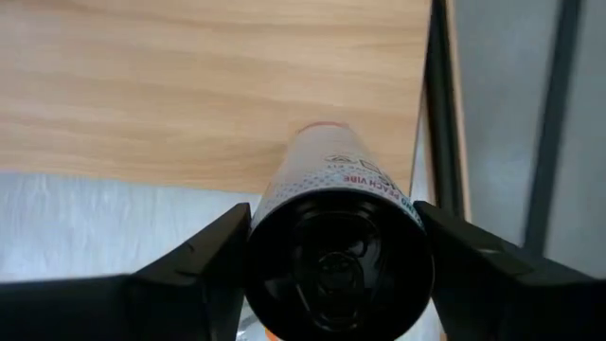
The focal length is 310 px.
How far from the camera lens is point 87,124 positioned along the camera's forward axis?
25.3cm

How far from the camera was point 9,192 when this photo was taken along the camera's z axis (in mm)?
295

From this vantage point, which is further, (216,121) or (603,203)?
(603,203)

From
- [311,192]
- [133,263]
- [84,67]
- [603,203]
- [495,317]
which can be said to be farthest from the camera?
[603,203]

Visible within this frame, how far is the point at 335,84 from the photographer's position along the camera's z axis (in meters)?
0.26

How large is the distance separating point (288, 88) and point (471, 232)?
0.682 ft

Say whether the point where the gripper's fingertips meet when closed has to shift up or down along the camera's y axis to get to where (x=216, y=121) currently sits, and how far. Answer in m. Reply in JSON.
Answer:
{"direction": "up", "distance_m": 0.060}

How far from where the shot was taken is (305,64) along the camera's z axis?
0.26m

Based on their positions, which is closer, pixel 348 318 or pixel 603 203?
pixel 348 318

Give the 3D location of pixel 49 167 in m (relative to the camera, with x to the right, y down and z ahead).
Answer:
(-0.213, -0.003, 0.254)

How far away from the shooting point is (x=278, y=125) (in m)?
0.26

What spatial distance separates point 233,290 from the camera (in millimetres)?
81

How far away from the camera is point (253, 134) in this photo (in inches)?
10.29

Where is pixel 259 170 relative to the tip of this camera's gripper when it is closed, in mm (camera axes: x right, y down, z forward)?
(-47, -18, 154)

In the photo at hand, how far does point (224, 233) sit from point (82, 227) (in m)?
0.30

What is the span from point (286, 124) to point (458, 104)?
176 mm

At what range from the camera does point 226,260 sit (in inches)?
2.96

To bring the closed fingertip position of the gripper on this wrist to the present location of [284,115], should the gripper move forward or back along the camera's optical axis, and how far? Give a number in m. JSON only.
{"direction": "forward", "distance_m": 0.153}

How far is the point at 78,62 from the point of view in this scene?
24.9cm

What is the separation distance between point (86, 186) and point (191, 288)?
0.31m

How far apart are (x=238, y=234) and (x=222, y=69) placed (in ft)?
0.68

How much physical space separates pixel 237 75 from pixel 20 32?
176 mm

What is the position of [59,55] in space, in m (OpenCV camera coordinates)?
(-0.200, -0.094, 0.248)

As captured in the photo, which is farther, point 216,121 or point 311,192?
point 216,121

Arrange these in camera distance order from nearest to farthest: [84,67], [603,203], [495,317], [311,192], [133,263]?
1. [495,317]
2. [311,192]
3. [84,67]
4. [133,263]
5. [603,203]

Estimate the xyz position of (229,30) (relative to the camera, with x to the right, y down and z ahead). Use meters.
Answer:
(-0.061, -0.116, 0.253)

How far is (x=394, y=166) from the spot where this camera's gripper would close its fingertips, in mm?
177
